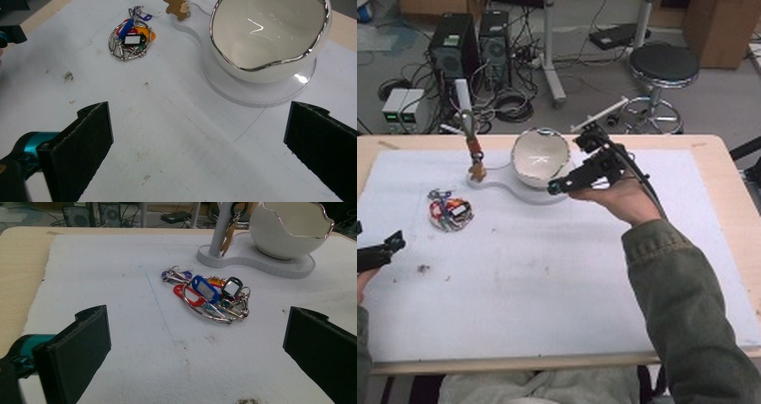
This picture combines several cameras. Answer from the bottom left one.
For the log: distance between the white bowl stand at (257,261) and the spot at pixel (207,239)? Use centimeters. 12.2 centimeters
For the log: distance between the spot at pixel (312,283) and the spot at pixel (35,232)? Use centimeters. 52.9 centimeters
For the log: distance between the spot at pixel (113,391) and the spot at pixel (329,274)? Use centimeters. 43.6 centimeters
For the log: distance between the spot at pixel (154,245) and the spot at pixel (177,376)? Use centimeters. 25.1 centimeters
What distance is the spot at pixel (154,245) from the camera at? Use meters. 0.340 meters
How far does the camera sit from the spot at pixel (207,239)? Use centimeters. 39.7 centimeters
